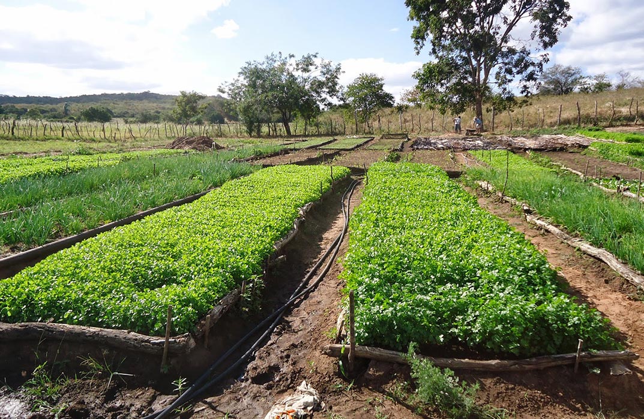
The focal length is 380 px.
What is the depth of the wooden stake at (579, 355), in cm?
360.9
